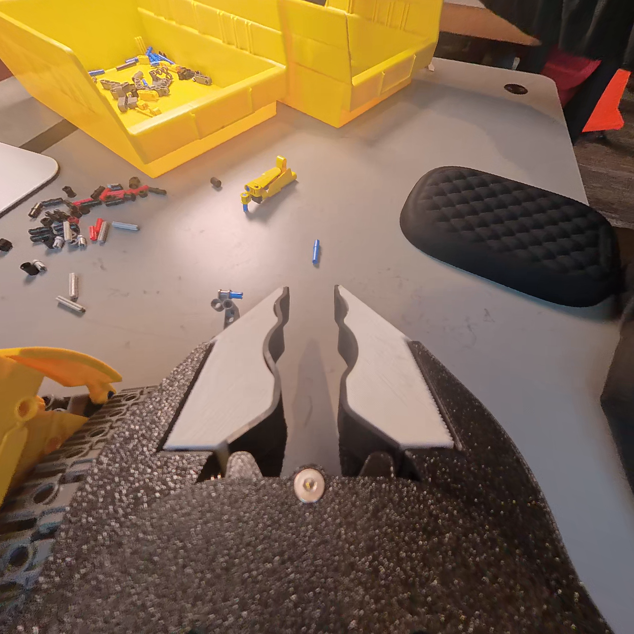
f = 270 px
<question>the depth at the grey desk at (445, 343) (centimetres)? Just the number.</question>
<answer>19.9</answer>
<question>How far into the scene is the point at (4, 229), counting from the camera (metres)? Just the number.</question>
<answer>0.235</answer>
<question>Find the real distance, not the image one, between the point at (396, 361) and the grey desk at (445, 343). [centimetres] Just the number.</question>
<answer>13.1</answer>
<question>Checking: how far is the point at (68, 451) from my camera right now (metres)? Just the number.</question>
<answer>0.098</answer>
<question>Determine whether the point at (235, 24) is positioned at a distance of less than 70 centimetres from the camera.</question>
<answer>yes</answer>
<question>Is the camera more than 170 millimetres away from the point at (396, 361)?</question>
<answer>no</answer>
